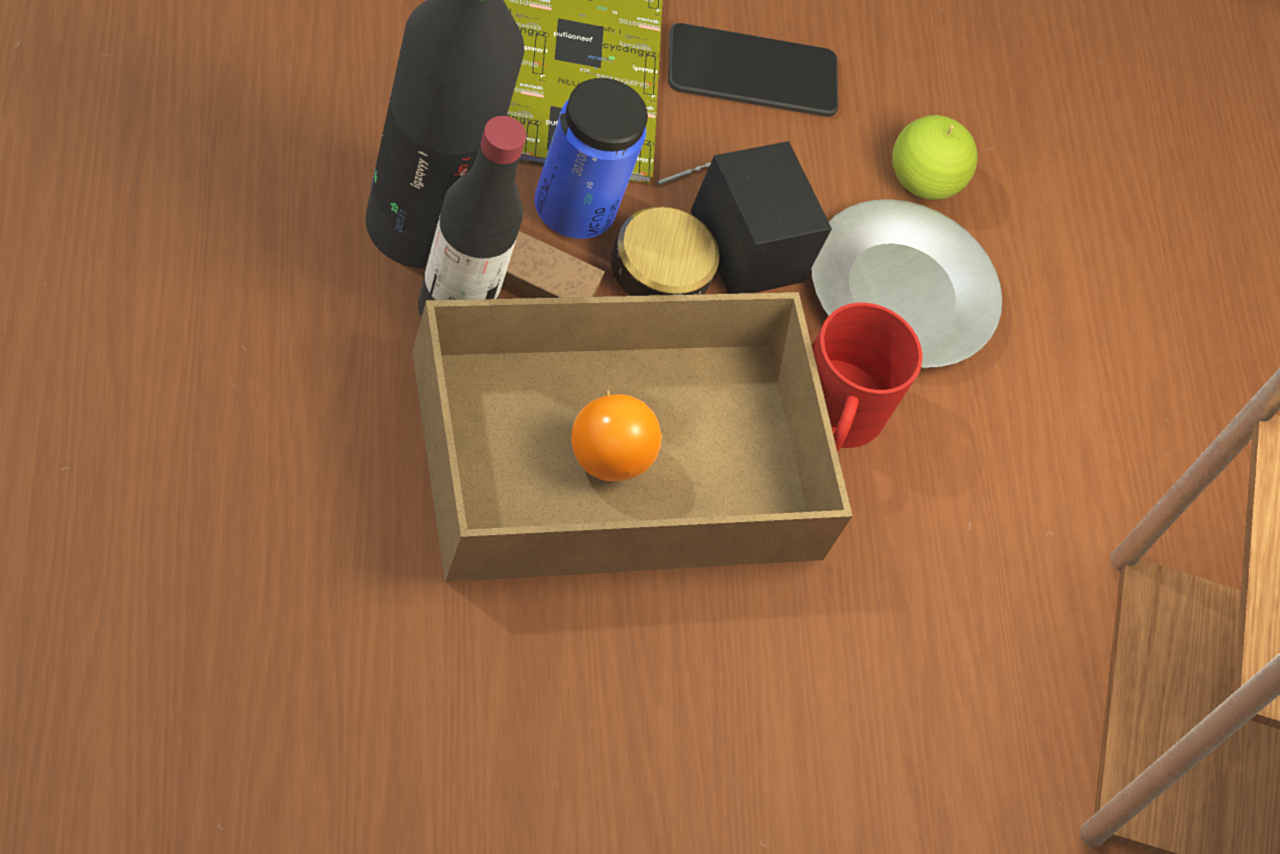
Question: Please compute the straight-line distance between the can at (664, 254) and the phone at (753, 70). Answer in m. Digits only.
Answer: 0.25

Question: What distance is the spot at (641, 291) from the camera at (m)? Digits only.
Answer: 1.80

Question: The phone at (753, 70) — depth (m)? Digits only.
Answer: 1.96

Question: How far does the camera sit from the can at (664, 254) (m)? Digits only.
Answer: 1.80

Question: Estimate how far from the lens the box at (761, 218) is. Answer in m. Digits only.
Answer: 1.78

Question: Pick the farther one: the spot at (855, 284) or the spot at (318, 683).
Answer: spot at (855, 284)

